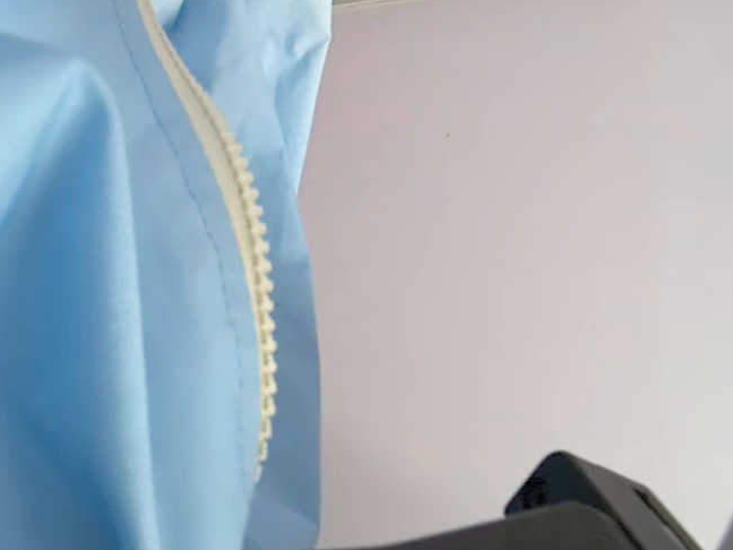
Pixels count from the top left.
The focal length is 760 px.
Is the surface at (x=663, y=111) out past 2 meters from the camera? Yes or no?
no

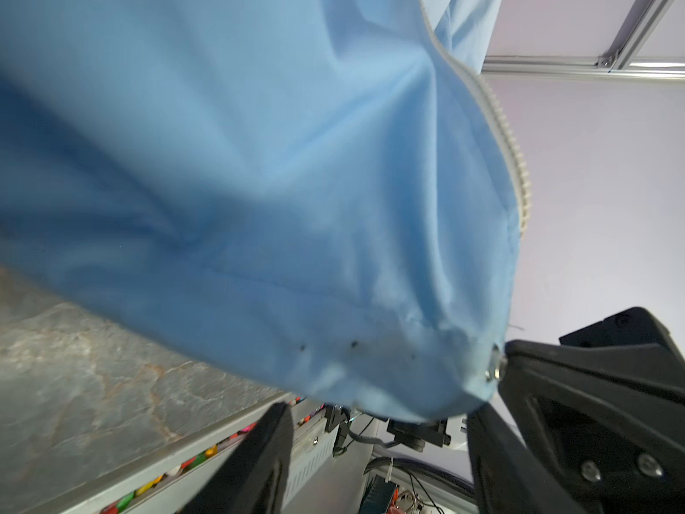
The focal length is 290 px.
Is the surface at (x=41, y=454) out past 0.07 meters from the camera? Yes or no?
yes

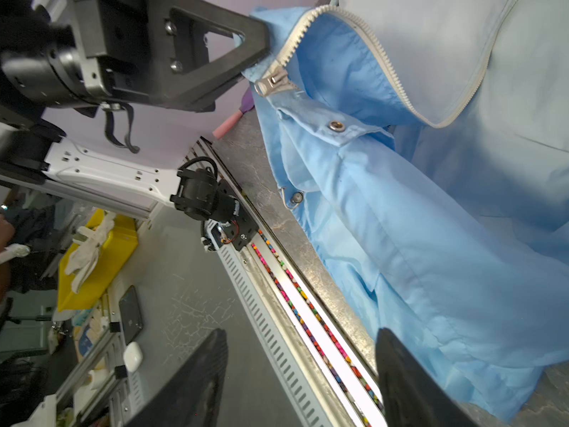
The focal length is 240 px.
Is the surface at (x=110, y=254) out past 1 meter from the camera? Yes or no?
no

